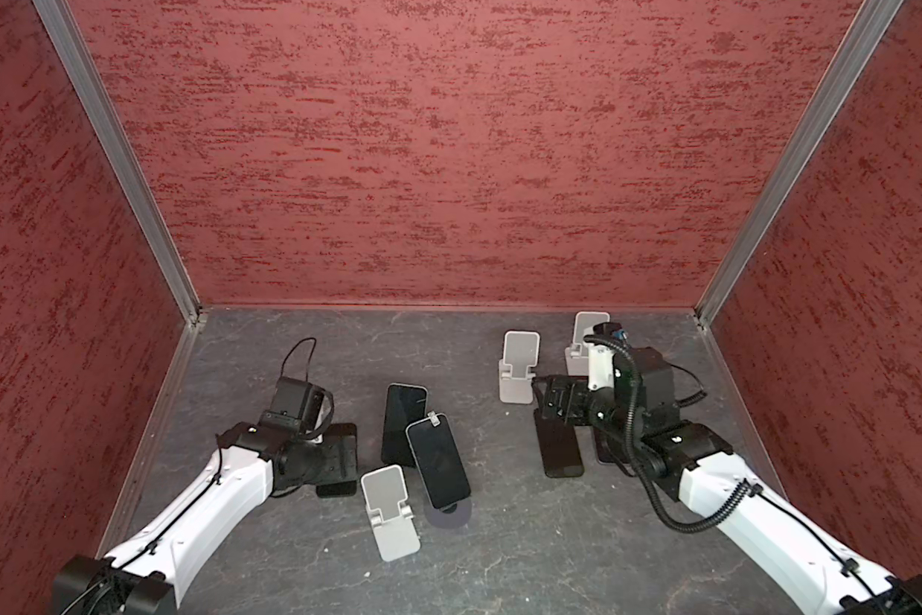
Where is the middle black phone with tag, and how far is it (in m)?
(559, 445), 1.014 m
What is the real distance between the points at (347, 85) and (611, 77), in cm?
42.2
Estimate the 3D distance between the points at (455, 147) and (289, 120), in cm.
28.8
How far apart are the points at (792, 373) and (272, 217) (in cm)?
102.8
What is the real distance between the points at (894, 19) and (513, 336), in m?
0.724
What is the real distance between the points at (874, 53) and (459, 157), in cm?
64.4
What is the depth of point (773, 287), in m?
1.044
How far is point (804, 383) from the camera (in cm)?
95.4
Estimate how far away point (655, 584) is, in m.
0.862
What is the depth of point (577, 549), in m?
0.891
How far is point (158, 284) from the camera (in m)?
1.136
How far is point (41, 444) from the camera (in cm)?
78.2
